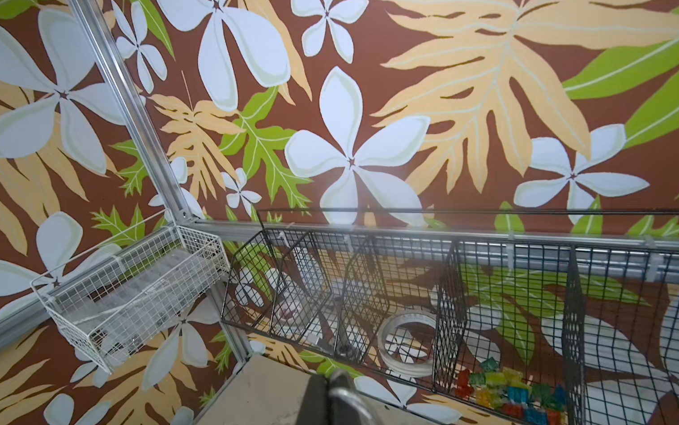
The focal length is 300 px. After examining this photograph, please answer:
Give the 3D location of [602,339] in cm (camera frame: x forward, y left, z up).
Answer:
(38.1, -31.9, -14.5)

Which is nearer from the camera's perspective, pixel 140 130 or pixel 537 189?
pixel 537 189

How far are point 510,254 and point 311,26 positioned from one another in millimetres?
340

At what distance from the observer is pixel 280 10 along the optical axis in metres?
0.379

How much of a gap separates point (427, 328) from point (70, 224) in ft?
2.173

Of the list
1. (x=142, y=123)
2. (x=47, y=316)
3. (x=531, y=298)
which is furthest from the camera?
(x=142, y=123)

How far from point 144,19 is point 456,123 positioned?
0.529m

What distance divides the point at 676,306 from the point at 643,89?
0.717 ft

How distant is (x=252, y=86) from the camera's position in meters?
0.451

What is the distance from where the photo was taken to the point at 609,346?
0.381m

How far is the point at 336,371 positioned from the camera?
0.704 m

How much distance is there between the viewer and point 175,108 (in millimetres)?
564

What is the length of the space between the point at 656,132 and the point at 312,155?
0.362m

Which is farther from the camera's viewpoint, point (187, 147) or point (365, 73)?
point (187, 147)

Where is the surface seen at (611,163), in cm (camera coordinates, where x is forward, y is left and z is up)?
(29.9, -25.5, 4.3)

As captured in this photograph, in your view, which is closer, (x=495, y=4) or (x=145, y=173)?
(x=495, y=4)

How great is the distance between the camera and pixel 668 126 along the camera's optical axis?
0.890ft

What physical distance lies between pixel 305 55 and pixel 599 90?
12.08 inches

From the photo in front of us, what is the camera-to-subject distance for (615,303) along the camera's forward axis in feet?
1.166

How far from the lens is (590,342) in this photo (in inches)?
15.30

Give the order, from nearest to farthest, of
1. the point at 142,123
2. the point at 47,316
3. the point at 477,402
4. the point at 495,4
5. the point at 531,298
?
the point at 495,4
the point at 477,402
the point at 531,298
the point at 47,316
the point at 142,123

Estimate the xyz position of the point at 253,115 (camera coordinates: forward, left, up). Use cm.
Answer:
(47.7, 13.9, 14.3)

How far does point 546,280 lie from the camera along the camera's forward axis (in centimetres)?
37.8
